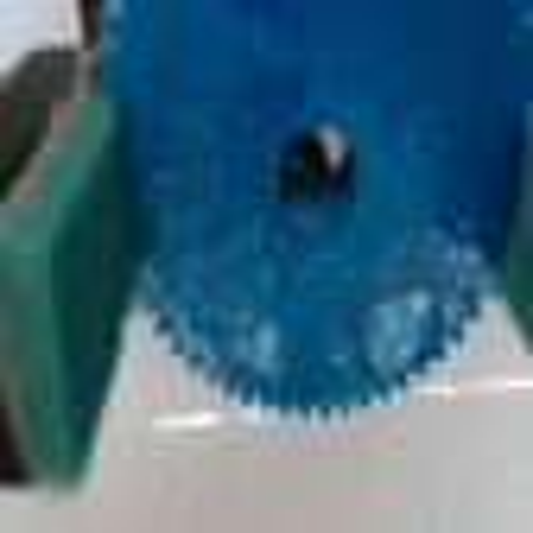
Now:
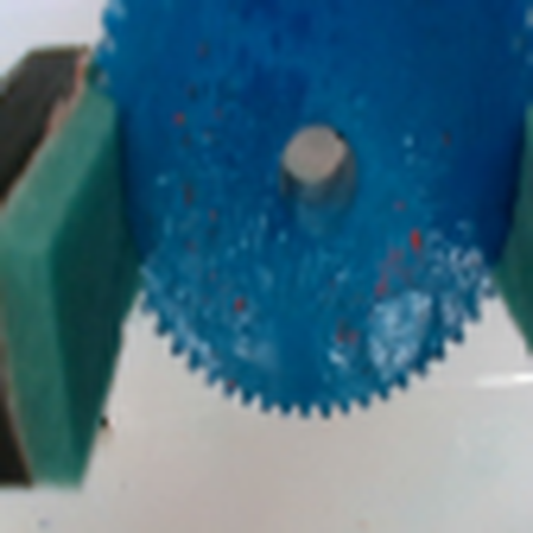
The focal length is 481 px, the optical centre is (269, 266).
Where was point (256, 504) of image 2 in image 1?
[267, 504]
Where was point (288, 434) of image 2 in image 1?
[298, 433]
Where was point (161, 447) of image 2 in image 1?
[171, 450]
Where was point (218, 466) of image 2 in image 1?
[229, 467]
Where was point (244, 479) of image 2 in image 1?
[254, 479]
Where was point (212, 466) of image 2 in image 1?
[222, 467]
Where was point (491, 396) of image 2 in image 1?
[497, 390]
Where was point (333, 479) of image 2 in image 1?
[343, 476]
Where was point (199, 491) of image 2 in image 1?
[210, 493]
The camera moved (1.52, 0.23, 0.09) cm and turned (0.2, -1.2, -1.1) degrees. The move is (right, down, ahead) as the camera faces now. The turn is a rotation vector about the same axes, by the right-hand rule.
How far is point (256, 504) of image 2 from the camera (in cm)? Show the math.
In image 1: (267, 504)
Lens distortion: too large to triangulate
Depth ≈ 44.5 cm
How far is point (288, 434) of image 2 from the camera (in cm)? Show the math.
In image 1: (298, 433)
Lens distortion: too large to triangulate
Depth ≈ 43.2 cm
